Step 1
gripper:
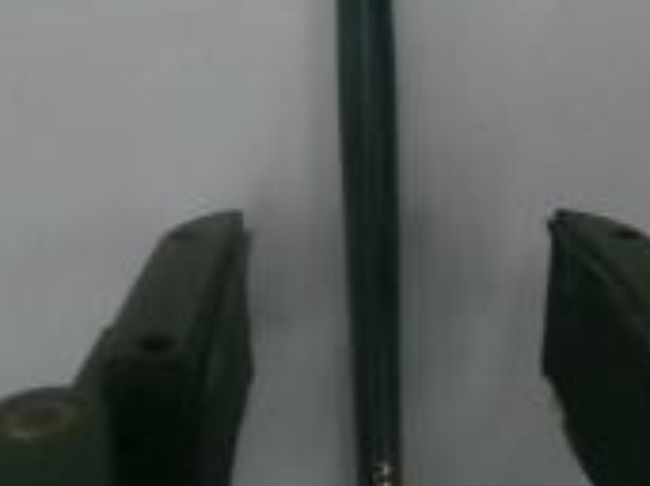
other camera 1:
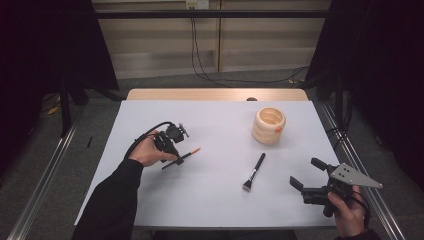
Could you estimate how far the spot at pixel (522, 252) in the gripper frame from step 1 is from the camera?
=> The distance between the camera and the spot at pixel (522, 252) in the gripper frame from step 1 comes out to 121 millimetres.
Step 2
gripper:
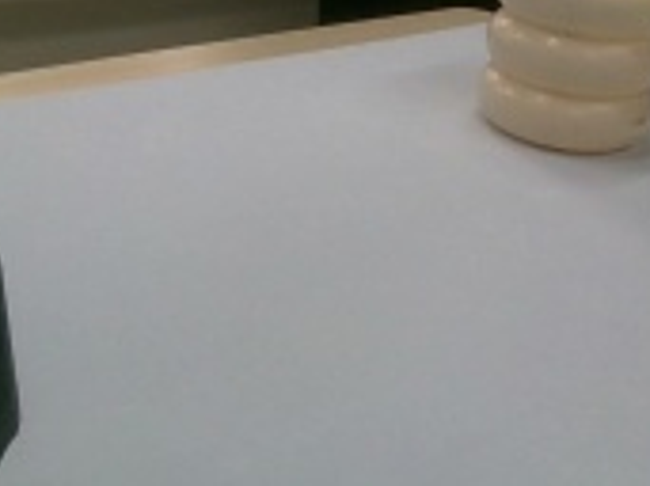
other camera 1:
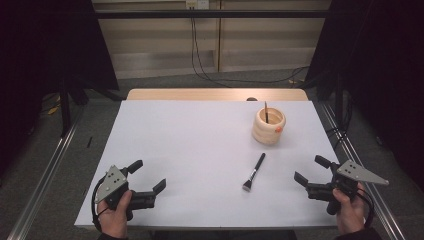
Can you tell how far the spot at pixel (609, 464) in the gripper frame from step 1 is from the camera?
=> Seen from the camera, the spot at pixel (609, 464) in the gripper frame from step 1 lies at a depth of 81 millimetres.
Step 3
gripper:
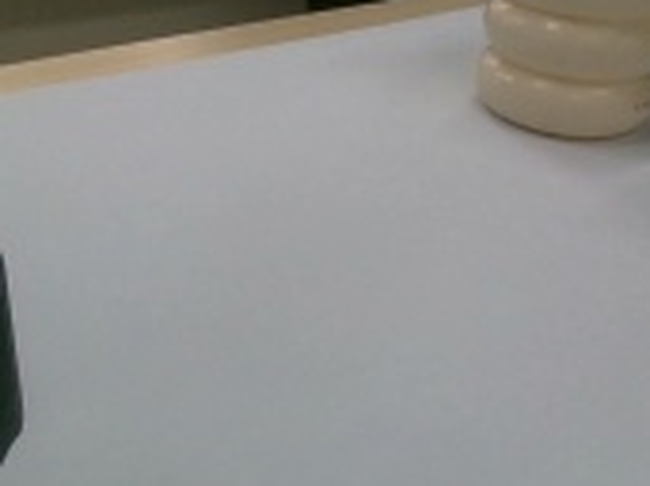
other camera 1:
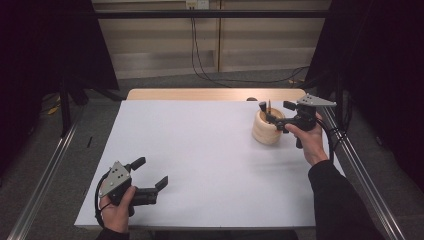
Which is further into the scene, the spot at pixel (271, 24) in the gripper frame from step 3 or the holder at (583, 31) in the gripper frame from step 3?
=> Of the spot at pixel (271, 24) in the gripper frame from step 3 and the holder at (583, 31) in the gripper frame from step 3, the more remote from the camera is the spot at pixel (271, 24) in the gripper frame from step 3.
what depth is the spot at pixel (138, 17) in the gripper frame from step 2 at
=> The camera depth at the spot at pixel (138, 17) in the gripper frame from step 2 is 1717 millimetres.
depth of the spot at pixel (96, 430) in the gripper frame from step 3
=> The spot at pixel (96, 430) in the gripper frame from step 3 sits 240 millimetres from the camera.
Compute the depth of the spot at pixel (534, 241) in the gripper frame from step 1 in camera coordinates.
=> From where the picture was taken, the spot at pixel (534, 241) in the gripper frame from step 1 is about 121 millimetres away.
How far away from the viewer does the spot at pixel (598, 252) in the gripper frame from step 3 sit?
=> The camera depth at the spot at pixel (598, 252) in the gripper frame from step 3 is 346 millimetres.
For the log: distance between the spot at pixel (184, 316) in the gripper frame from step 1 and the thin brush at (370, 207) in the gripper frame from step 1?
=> Between the spot at pixel (184, 316) in the gripper frame from step 1 and the thin brush at (370, 207) in the gripper frame from step 1, the distance is 44 millimetres.
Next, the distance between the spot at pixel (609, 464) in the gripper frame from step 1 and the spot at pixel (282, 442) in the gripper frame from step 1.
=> The 3D distance between the spot at pixel (609, 464) in the gripper frame from step 1 and the spot at pixel (282, 442) in the gripper frame from step 1 comes to 53 millimetres.
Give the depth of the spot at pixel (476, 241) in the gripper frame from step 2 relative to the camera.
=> The spot at pixel (476, 241) in the gripper frame from step 2 has a depth from the camera of 364 millimetres.
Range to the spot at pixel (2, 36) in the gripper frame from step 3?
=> Judging by eye, the spot at pixel (2, 36) in the gripper frame from step 3 is 1559 millimetres from the camera.
